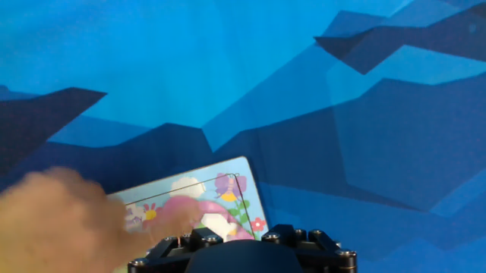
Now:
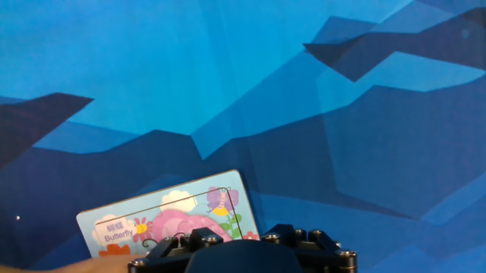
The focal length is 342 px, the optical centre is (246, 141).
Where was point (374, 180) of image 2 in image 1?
[382, 172]
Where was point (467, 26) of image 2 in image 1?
[474, 20]
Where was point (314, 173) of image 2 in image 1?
[323, 165]
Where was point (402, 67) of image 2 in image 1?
[410, 60]
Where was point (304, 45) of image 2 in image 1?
[315, 38]
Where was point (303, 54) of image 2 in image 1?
[314, 48]
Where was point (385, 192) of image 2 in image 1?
[393, 185]
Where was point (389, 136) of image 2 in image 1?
[397, 128]
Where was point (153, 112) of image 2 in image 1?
[165, 105]
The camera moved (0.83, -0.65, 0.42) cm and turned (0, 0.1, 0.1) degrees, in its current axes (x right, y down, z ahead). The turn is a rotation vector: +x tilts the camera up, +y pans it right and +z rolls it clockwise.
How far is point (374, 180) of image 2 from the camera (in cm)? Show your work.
Match in image 1: (382, 172)
Lens distortion: small
With the camera's turn undone = (382, 172) rotated by (0, -0.1, -0.1) degrees = (381, 172)
Shift in y = 172 - 180 = -8 px, too small to triangulate
Depth by eye ≈ 30.3 cm
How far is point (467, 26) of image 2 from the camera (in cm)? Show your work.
Match in image 1: (474, 20)
Lens distortion: small
With the camera's turn undone = (474, 20) rotated by (0, -0.1, -0.1) degrees = (473, 20)
Shift in x = 473 - 467 = 6 px, too small to triangulate
Depth by eye ≈ 28.0 cm
